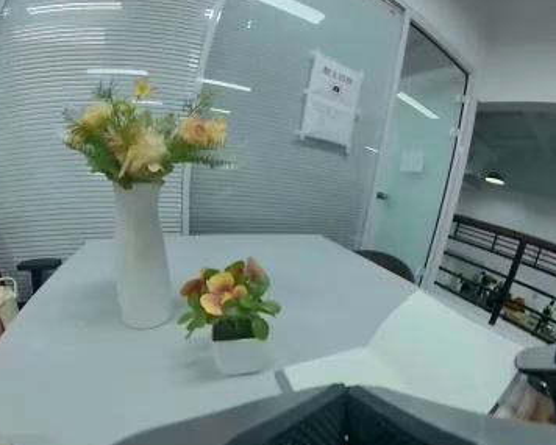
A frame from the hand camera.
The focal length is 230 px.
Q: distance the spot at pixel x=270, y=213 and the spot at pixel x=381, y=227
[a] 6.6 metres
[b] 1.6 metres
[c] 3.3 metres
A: b
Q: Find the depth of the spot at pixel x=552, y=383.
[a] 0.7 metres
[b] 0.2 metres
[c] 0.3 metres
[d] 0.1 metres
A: d
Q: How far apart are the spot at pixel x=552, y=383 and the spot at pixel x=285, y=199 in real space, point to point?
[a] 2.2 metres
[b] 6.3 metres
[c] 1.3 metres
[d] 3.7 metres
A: c
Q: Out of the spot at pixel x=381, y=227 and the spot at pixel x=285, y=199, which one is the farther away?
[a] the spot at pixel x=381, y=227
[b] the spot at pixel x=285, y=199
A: a
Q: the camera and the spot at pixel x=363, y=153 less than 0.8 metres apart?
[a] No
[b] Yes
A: a
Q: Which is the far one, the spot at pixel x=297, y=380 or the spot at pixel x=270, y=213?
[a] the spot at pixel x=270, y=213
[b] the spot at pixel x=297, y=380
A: a
